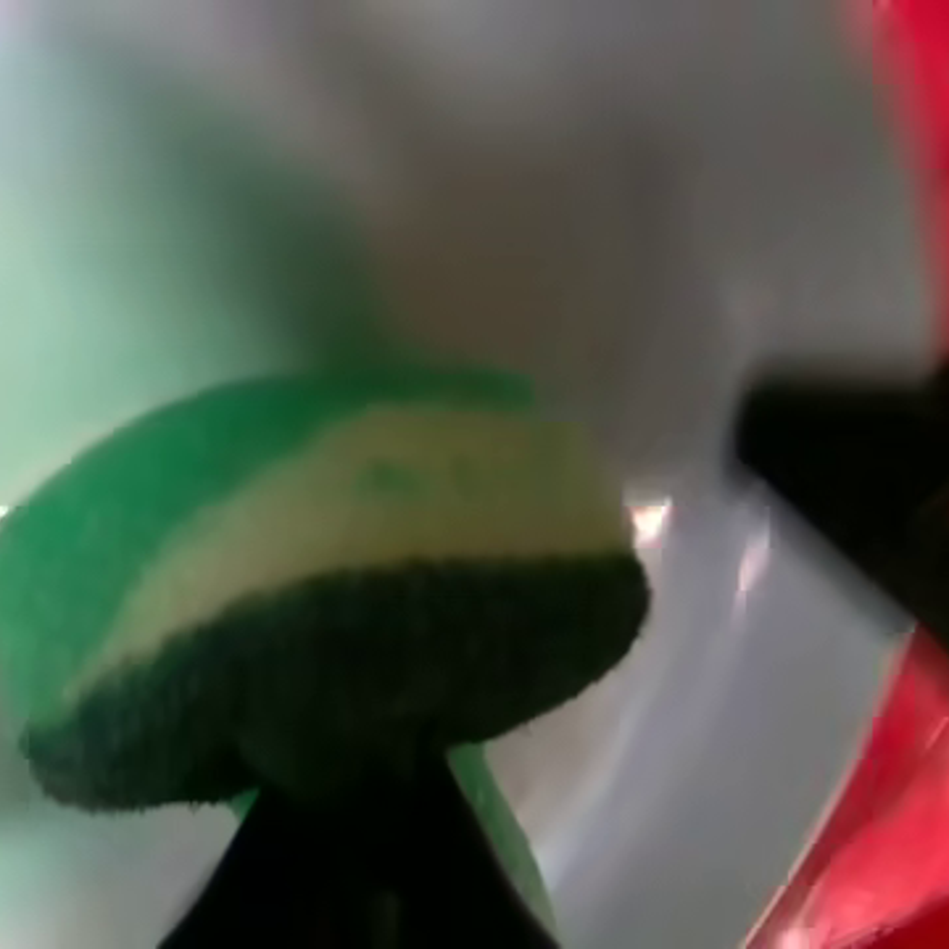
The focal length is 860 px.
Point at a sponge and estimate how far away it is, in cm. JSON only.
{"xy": [317, 594], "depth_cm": 7.1}
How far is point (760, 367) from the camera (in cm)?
11.1
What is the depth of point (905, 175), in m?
0.111
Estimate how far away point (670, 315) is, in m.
0.100
